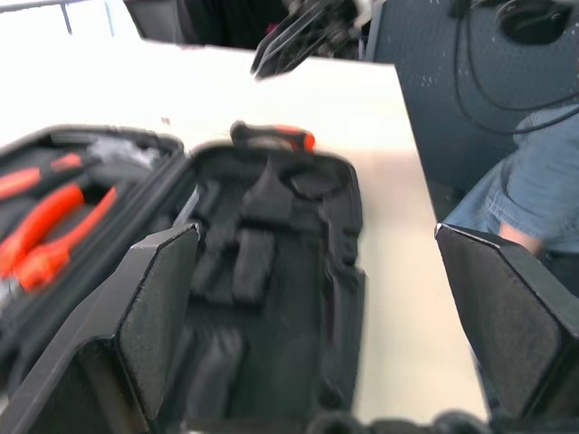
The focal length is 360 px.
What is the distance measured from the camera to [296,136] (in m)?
0.366

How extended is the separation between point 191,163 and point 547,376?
27.9 cm

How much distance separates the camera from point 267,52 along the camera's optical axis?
0.913ft

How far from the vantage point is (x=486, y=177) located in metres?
0.770

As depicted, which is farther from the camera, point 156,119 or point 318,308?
point 156,119

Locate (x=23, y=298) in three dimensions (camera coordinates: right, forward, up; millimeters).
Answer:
(-135, 182, -41)

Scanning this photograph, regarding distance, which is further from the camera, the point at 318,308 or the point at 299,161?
the point at 299,161

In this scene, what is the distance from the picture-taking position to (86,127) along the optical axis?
1.106 feet

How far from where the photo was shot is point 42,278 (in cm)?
19.1

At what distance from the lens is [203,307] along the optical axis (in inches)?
7.81

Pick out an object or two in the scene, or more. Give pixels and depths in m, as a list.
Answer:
- blue sleeve (534, 180): 0.644 m

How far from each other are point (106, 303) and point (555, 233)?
787mm

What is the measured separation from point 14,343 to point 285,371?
12.3 centimetres

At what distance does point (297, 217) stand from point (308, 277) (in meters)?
0.053

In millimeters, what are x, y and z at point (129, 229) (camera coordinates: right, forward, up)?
(-98, 223, -6)

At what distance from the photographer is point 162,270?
7.5 cm

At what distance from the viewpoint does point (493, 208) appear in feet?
2.380

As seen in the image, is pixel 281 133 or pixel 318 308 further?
pixel 281 133
